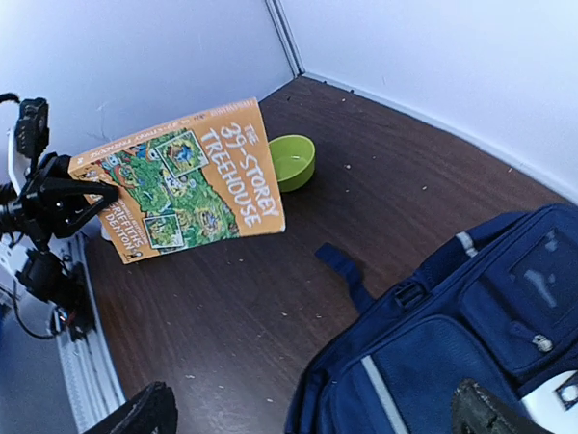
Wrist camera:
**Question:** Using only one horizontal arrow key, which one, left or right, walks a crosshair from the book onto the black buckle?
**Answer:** right

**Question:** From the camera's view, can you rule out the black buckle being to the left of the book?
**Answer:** yes

